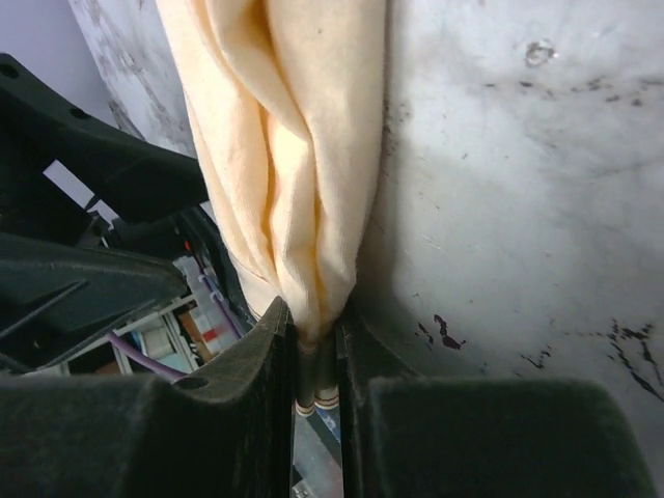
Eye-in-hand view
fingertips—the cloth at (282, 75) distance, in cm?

8.7

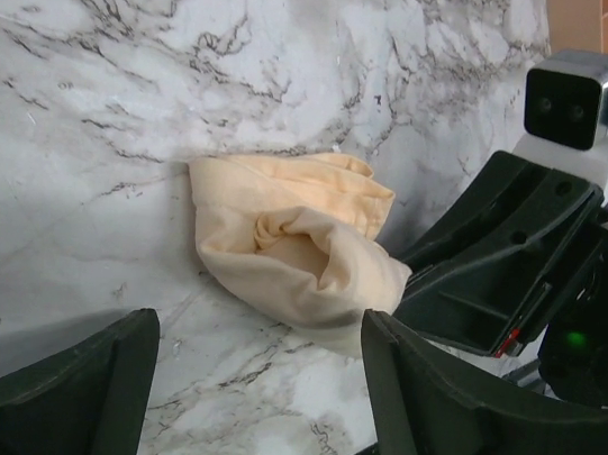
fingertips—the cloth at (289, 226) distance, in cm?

4.1

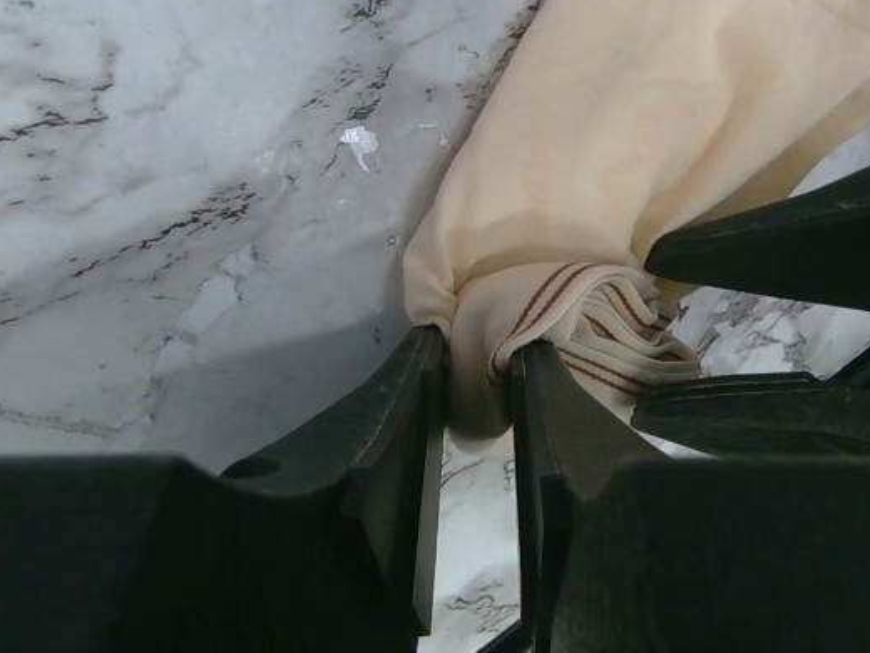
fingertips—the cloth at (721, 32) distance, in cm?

10.3

